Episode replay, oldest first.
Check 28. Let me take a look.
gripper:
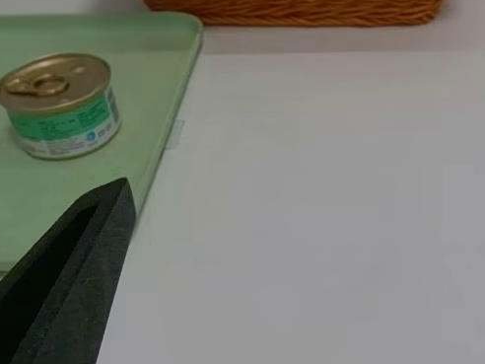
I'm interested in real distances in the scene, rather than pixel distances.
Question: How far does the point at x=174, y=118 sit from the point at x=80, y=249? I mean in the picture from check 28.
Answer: approx. 12.3 in

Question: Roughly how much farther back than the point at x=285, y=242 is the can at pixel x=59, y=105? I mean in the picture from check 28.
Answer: approx. 2.1 in

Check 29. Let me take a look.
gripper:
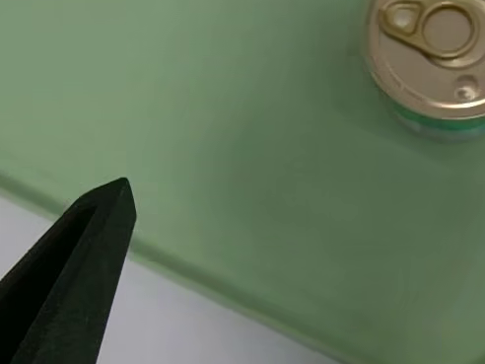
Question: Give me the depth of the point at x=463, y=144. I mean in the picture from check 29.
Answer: approx. 9.8 in

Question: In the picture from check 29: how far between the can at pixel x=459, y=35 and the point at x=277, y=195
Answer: approx. 3.8 in

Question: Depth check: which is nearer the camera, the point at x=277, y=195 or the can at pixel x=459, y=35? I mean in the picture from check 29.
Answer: the can at pixel x=459, y=35

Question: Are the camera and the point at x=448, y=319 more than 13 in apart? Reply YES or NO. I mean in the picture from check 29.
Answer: NO

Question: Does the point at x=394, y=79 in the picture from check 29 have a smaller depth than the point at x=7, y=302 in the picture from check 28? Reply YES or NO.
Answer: NO

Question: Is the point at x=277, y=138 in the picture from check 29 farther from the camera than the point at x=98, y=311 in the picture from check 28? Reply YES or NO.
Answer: YES

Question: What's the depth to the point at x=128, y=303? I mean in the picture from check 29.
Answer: approx. 10.9 in

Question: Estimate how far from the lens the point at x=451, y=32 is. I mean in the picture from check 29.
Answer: approx. 8.8 in

